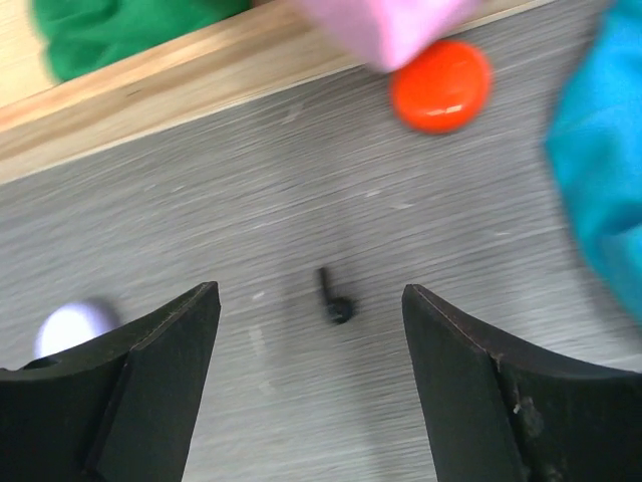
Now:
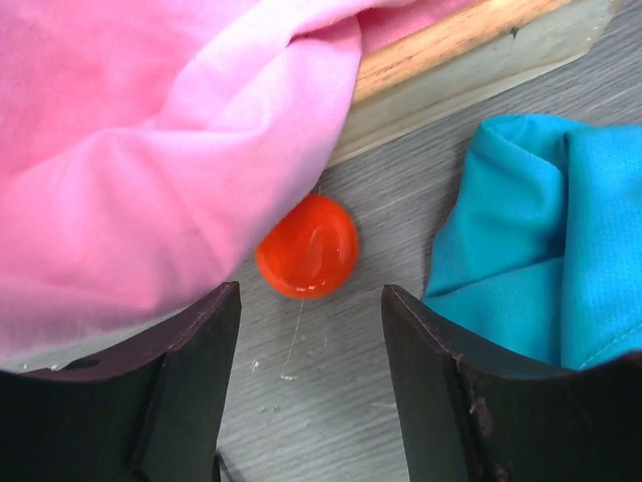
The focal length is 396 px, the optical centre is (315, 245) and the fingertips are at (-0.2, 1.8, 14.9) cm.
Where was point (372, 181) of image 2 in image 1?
[503, 45]
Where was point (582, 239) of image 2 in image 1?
out of view
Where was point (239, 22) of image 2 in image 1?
out of view
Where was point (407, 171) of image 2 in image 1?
[539, 37]
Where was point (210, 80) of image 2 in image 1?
out of view
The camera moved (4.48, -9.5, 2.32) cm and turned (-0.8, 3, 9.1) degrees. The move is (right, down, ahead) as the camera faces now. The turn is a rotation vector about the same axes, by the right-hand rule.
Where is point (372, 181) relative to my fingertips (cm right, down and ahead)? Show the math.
In image 1: (503, 45)
Lens distortion: small
With the camera's turn undone = (503, 45) rotated by (0.8, -3, -9.1) degrees = (446, 17)
Shift in y = 17 - 181 = -164 px
Pixels from centre = 17 - 245 = -228 px
Depth = (focal length * move down - pixels from centre * move ahead) / shift = (396 * (-9.5) - (-228) * 2.32) / (-164) = (-3762 - (-528.96)) / (-164) = -3233.04 / (-164) = 19.7 cm
Right of the camera = (x - centre x) * depth / focal length = (372 - 315) * 19.7 / 396 = 2.8 cm
Down from the camera = (y - centre y) * depth / focal length = (181 - 245) * 19.7 / 396 = -3.2 cm
Offset = (right, down, depth) - fingertips = (2.8, -3.2, 19.7) - (-0.2, 1.8, 14.9) = (3.0, -5.0, 4.8) cm
Between the fingers? no
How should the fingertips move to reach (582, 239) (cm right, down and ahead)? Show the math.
In image 1: out of view, so can't triangulate
Estimated depth ~ 13.1 cm
Right of the camera ~ 9.0 cm
Down from the camera ~ -0.2 cm
Offset = (right, down, depth) - fingertips = (9.0, -0.2, 13.1) - (-0.2, 1.8, 14.9) = (9.2, -2.0, -1.8) cm
Between the fingers? no
